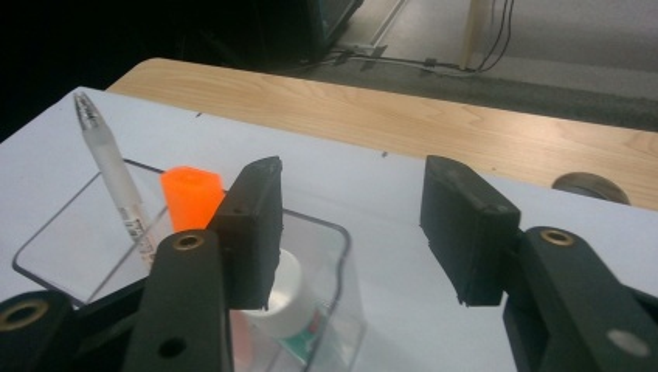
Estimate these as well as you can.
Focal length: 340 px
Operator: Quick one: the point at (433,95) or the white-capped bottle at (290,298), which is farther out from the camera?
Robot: the point at (433,95)
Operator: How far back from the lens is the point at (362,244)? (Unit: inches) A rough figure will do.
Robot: ~9 inches
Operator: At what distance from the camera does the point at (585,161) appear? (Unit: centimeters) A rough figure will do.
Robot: ~27 centimeters
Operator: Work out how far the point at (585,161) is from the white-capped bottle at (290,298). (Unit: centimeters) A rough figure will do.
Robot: ~27 centimeters
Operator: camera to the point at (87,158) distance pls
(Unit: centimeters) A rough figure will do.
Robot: ~33 centimeters
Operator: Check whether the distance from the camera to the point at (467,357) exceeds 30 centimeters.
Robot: no
